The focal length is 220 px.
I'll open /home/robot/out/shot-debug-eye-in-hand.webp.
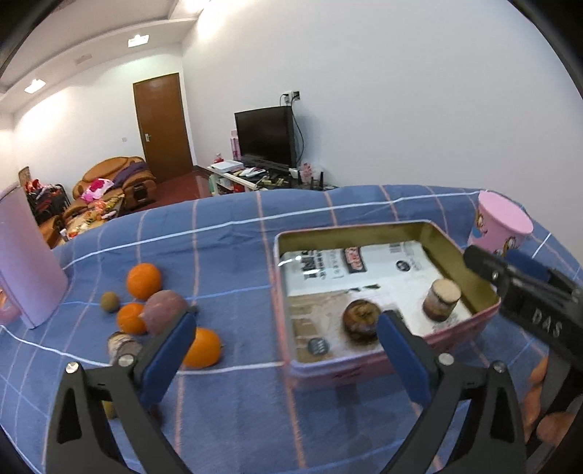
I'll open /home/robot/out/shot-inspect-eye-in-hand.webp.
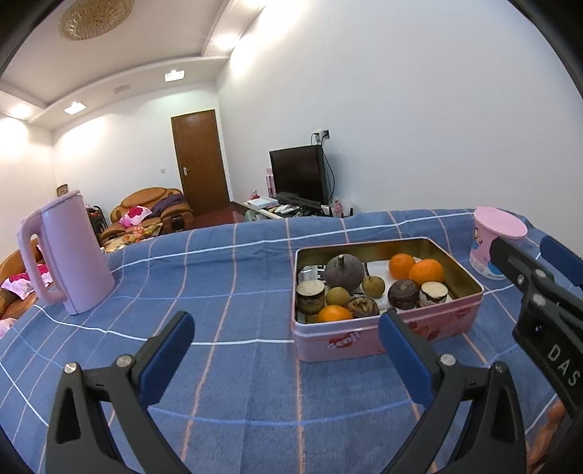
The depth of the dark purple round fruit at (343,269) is 25 cm.
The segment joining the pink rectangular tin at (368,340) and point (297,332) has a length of 6 cm.
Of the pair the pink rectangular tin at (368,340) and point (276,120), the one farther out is point (276,120).
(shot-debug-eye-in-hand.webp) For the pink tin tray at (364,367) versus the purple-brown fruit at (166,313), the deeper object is the purple-brown fruit.
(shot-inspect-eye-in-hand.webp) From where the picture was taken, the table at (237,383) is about 17 cm away.
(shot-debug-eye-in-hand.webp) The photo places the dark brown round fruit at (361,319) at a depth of 17 cm.
